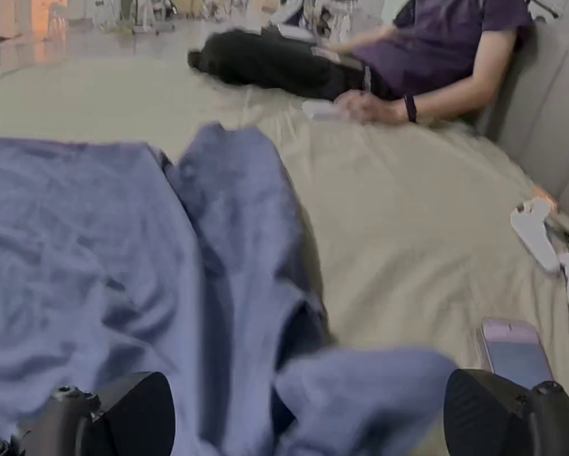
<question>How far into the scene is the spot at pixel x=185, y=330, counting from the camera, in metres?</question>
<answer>around 0.205 m</answer>
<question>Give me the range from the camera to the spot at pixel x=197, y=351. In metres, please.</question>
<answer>around 0.189 m</answer>
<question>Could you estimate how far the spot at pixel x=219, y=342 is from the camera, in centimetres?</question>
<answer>around 20.7 cm</answer>
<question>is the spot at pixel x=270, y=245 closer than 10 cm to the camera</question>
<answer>no</answer>
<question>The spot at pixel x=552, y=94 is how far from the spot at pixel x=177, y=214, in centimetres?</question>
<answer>around 74.3 cm</answer>
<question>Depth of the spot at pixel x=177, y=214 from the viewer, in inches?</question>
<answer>around 11.3 in</answer>
